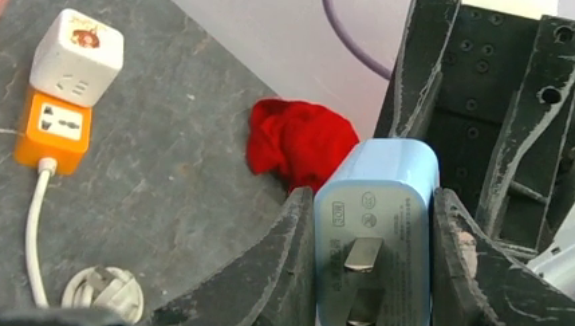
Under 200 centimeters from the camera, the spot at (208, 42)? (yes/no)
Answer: yes
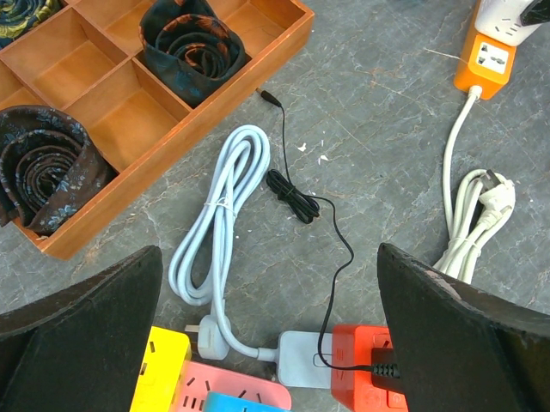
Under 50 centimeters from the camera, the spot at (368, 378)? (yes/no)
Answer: yes
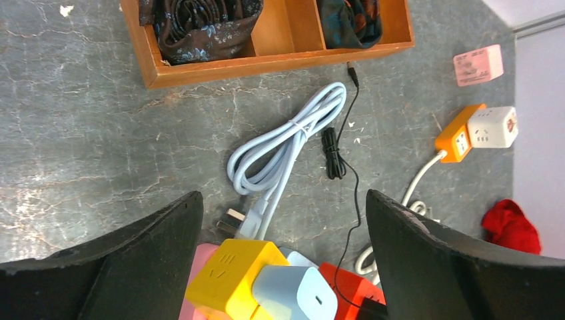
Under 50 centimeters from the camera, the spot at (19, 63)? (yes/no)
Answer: yes
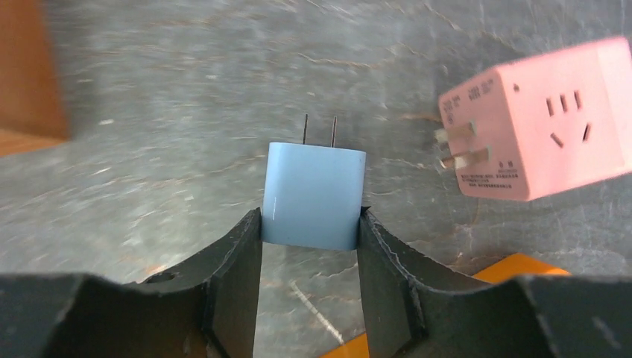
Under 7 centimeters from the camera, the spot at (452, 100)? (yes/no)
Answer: no
